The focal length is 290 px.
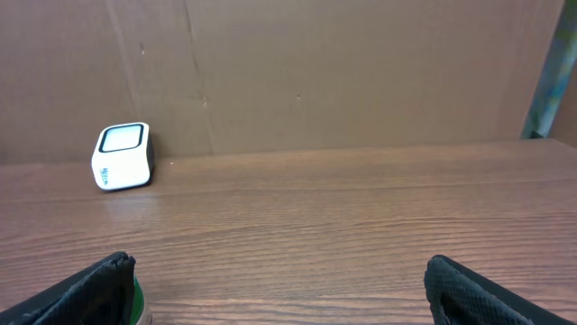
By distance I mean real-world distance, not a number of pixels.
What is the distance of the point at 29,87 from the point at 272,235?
60.5 cm

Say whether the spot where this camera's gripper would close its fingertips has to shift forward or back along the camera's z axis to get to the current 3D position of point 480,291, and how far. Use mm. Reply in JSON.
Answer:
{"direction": "back", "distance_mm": 24}

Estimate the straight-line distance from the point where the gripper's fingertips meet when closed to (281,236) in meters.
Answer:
0.300

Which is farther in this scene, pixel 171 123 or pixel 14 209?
pixel 171 123

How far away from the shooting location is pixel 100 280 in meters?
0.075

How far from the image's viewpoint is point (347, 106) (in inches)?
23.63

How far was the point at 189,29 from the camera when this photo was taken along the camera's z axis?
0.541 meters

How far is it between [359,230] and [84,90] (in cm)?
60.1

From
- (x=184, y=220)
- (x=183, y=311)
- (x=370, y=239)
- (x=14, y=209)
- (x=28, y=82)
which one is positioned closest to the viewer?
(x=183, y=311)

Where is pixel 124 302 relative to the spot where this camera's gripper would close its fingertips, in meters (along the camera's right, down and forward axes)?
(-0.048, 0.007, -0.008)

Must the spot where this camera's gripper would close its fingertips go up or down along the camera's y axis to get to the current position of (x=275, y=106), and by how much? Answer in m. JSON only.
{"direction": "up", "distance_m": 0.148}

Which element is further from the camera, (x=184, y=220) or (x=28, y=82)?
(x=28, y=82)

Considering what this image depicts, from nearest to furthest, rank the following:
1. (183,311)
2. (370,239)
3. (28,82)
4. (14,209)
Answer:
(183,311) → (370,239) → (14,209) → (28,82)

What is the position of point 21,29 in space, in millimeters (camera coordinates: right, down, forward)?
(-499, -249, 548)

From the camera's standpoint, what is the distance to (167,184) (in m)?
0.535

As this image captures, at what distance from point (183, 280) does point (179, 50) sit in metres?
0.424

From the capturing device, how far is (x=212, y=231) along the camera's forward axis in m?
0.405

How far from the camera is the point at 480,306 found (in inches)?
2.81

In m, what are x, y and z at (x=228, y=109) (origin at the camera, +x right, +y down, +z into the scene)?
(-0.119, -0.107, 0.607)

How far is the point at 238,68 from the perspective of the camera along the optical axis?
570mm

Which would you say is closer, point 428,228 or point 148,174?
point 428,228

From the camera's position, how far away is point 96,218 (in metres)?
0.452

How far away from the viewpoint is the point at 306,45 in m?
0.551

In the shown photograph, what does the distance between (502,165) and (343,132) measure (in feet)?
0.970

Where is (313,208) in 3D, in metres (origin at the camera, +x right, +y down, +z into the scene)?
(0.041, 0.070, 0.442)

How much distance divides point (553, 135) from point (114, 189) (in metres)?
0.882

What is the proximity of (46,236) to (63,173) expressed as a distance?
0.234 metres
